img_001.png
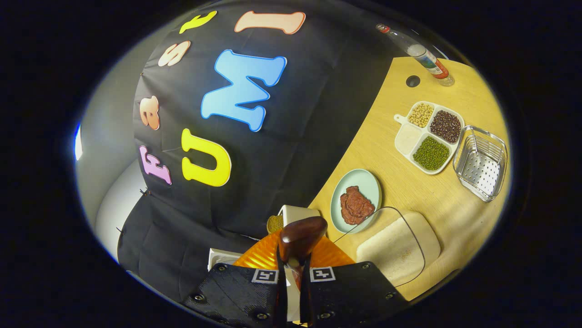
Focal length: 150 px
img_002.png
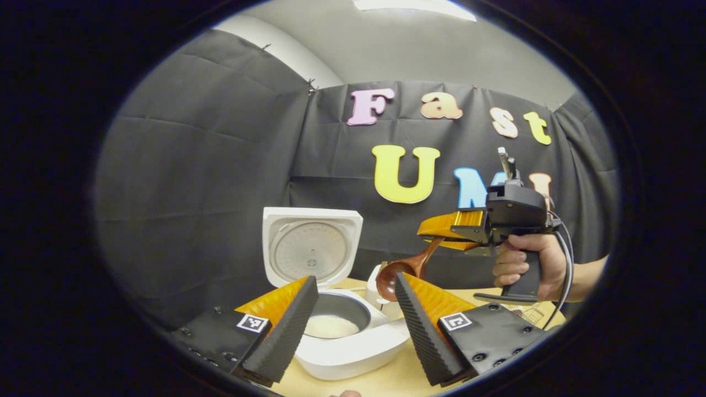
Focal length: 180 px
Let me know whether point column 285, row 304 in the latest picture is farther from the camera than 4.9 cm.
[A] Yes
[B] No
A
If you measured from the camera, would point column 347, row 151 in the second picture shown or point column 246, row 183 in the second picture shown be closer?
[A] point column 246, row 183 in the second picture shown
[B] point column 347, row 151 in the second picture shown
A
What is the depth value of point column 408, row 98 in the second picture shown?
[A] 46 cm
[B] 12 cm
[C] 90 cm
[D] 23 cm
C
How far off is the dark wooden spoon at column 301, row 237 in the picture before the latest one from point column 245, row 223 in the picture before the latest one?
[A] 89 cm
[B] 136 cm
A
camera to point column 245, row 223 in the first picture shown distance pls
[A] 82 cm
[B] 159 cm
A
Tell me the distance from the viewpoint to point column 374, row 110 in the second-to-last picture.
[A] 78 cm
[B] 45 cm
B
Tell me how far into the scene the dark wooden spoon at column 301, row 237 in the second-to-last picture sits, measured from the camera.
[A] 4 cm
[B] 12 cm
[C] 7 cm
C
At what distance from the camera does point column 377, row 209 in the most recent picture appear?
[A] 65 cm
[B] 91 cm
B
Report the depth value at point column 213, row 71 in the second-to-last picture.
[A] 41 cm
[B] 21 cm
A
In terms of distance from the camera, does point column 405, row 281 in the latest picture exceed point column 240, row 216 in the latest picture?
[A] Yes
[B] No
B
